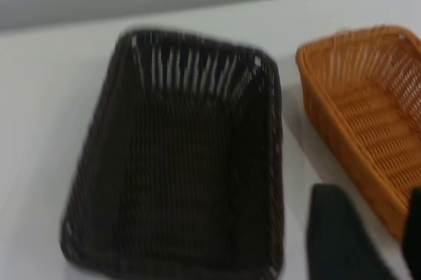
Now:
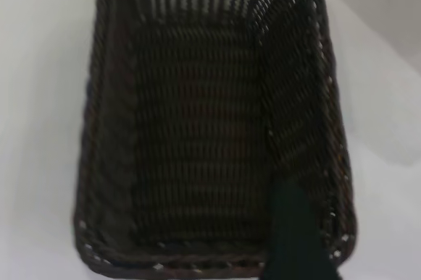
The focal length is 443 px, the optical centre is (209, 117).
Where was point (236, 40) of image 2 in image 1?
[217, 115]
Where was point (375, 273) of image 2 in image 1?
out of view
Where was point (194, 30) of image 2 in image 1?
[183, 105]
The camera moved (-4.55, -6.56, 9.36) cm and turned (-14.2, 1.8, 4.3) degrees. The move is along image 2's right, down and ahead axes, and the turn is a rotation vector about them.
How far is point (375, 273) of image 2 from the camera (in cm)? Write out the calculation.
Match in image 1: out of view, so can't triangulate
Depth ~ 42.7 cm
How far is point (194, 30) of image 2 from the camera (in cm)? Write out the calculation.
Match in image 1: (183, 105)
Lens distortion: small
Corrected for the turn = (183, 105) rotated by (14.2, -1.8, -4.3) degrees = (163, -5)
Shift in y = -5 - 30 = -35 px
Pixels from centre = -5 - 117 = -122 px
Depth = (focal length * move down - pixels from centre * move ahead) / shift = (443 * (-6.56) - (-122) * 9.36) / (-35) = (-2906.08 - (-1141.92)) / (-35) = -1764.16 / (-35) = 50.4 cm
